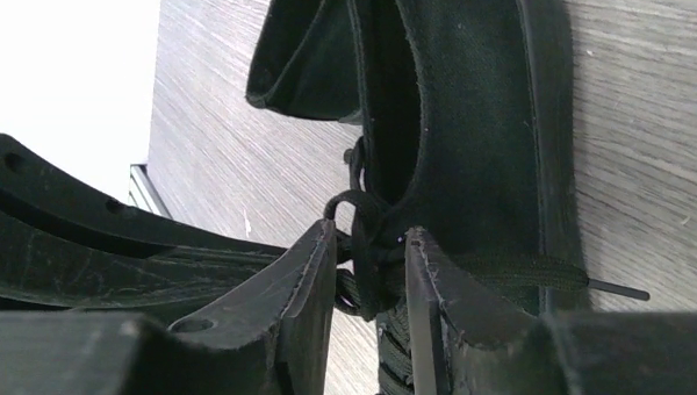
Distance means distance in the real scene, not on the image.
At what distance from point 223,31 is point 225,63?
0.093 ft

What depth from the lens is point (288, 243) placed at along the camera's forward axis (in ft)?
1.23

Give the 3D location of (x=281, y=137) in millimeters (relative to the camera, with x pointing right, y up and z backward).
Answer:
(-49, 44, -372)

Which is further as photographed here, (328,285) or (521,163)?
(521,163)

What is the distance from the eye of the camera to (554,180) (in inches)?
6.69

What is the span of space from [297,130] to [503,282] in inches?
8.68

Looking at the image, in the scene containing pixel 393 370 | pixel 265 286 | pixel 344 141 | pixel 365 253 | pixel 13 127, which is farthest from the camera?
pixel 13 127

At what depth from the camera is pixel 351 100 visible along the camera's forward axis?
0.771 feet

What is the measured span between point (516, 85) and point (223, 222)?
1.198ft

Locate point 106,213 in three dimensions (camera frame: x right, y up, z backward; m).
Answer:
(-0.079, -0.005, -0.169)

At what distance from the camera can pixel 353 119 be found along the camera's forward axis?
0.813 ft

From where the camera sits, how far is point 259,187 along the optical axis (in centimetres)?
41.0

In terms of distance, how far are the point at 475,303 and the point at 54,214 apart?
13.0 cm

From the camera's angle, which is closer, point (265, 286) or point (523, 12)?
point (265, 286)

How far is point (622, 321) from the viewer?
3.4cm

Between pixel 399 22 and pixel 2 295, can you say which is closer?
pixel 2 295

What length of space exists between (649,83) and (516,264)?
74 mm

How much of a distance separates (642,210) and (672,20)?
0.204ft

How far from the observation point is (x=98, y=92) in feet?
2.25

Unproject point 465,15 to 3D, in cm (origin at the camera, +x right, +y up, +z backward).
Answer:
(3.8, 6.0, -16.0)

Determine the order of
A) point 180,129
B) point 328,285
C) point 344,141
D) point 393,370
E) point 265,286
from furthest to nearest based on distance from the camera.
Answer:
point 180,129
point 344,141
point 393,370
point 328,285
point 265,286

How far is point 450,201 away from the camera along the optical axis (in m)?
0.17

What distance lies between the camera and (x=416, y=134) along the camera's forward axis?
0.18 m
